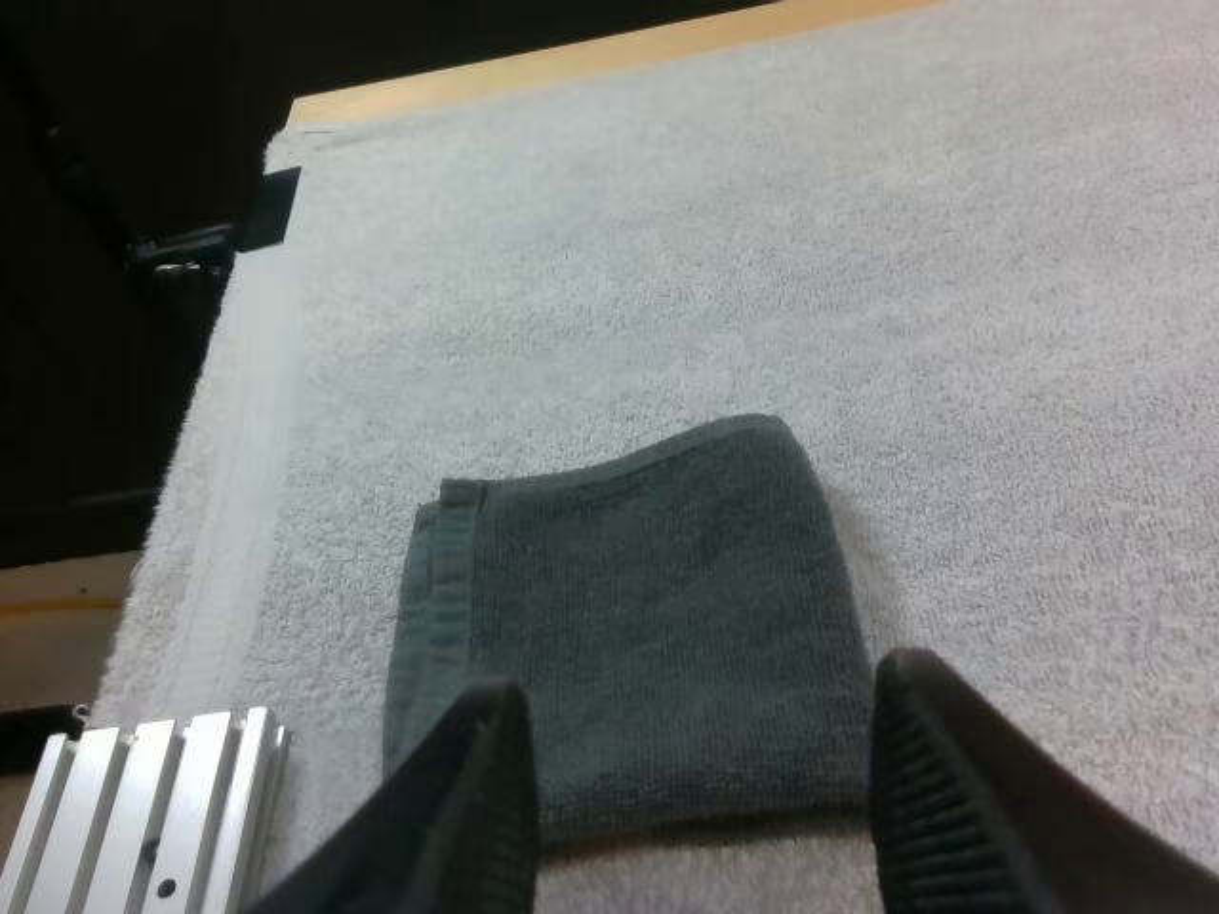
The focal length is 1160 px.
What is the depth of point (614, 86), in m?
0.567
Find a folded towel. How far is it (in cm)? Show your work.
Location: (631, 631)
Edge pixels: (390, 668), (854, 604)
Apparent size = sqrt((854 - 390)^2 + (668 - 604)^2) = 468 px
True size: about 14.2 cm
Distance from the camera = focal length * true size / apparent size = 1160 * 14.2 / 468 = 35.2 cm
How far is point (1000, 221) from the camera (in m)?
0.456
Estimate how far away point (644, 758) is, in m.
0.308
